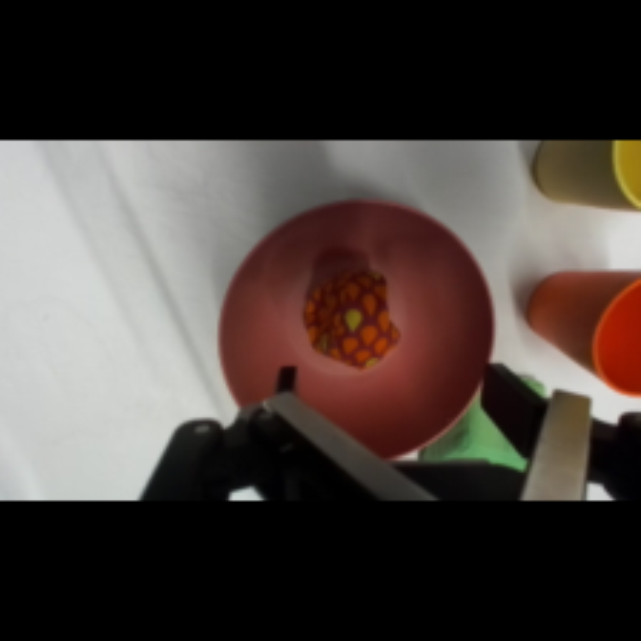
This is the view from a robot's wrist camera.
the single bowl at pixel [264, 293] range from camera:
24.9 cm
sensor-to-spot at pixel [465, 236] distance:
26.6 cm
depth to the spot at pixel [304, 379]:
28.0 cm
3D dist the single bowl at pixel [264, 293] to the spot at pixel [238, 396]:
7.4 cm
